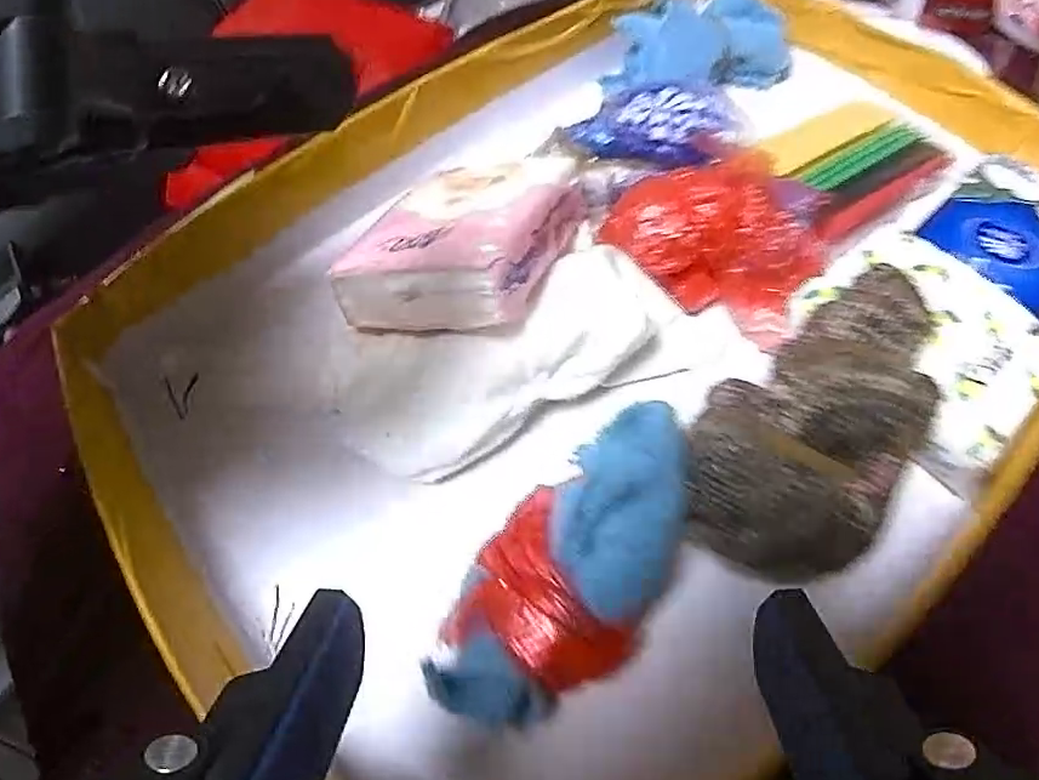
| measured depth of the white cloth seen at (514, 379) (meters) | 0.204 |
| the pink tissue pack seen at (455, 250) est. width (meters) | 0.076 |
| the pink tissue pack seen at (455, 250) distance from the yellow-rimmed white tray seen at (126, 463) (meters) | 0.125 |
| depth reading for the yellow-rimmed white tray seen at (126, 463) (meters) | 0.207 |
